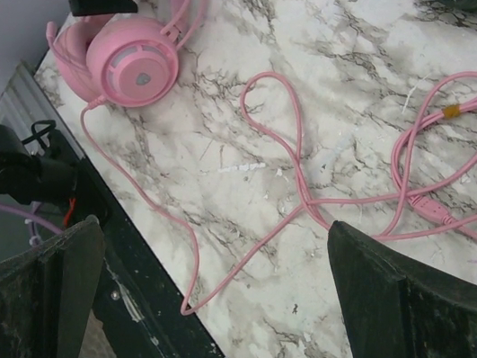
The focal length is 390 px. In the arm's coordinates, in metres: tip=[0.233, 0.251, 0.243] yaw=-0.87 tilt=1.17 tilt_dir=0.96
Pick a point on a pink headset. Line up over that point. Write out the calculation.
Pink headset: pixel (115, 56)
Going straight down, the gripper lands at: (363, 249)
Gap right in the image ≈ -0.216 m
Gap up in the image ≈ 0.207 m
Image right, in the arm's axes = (cos(yaw), sin(yaw)) = (cos(-0.87), sin(-0.87)) = (0.645, -0.764)
Image up, in the arm's axes = (-sin(yaw), cos(yaw)) = (0.764, 0.645)
Move = gap right · image right + gap up · image up = -0.216 · (0.645, -0.764) + 0.207 · (0.764, 0.645) = (0.019, 0.299) m
Goal = tip + move = (0.233, 0.251) + (0.019, 0.299) = (0.252, 0.550) m
Distance to move = √(0.019² + 0.299²) = 0.300 m
Lined up before the move (within 0.02 m)? 0.300 ≥ 0.02, so no
